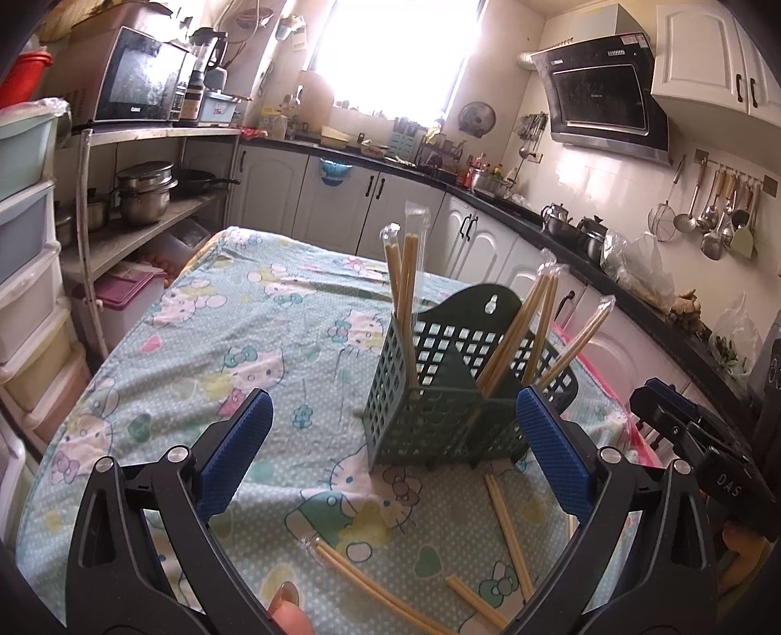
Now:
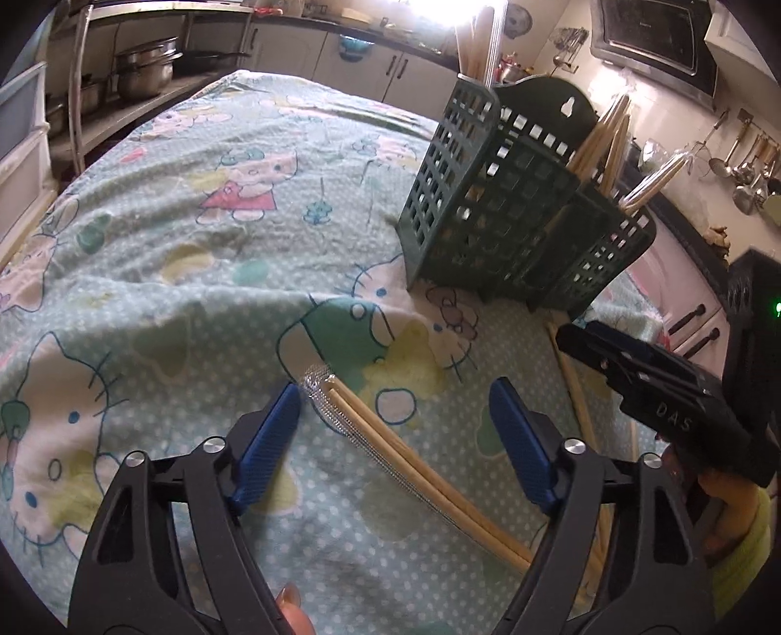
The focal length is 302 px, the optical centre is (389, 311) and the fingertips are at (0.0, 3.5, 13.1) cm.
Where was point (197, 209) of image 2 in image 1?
[216, 417]
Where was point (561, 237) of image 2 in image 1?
[483, 423]
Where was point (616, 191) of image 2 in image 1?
[546, 354]
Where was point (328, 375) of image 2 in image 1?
[316, 537]
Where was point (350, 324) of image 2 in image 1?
[327, 508]
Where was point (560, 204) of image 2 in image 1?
[474, 410]
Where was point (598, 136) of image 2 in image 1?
[521, 320]
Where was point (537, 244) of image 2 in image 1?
[462, 433]
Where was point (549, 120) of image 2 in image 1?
[474, 322]
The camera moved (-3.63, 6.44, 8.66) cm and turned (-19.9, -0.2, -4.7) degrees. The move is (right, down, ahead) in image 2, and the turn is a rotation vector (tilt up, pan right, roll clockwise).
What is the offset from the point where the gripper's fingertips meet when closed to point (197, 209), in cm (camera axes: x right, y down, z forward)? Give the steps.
In image 1: (216, 417)
Lens distortion: too large to triangulate
Estimated depth ~ 15.7 cm
Right of the camera ~ -12.3 cm
Down from the camera ~ -6.5 cm
From the fingertips = (right, down, depth) - fingertips = (-12.3, -6.5, 15.7) - (0.0, 3.5, 13.1) = (-12.3, -10.0, 2.6) cm
Is that point where the fingertips would close? no
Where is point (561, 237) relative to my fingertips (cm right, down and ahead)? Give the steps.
In image 1: (483, 423)
Lens distortion: too large to triangulate
Estimated depth ~ 16.7 cm
Right of the camera ~ 11.0 cm
Down from the camera ~ -4.8 cm
From the fingertips = (right, down, depth) - fingertips = (11.0, -4.8, 16.7) - (0.0, 3.5, 13.1) = (11.0, -8.3, 3.6) cm
Is that point where the fingertips would close? no
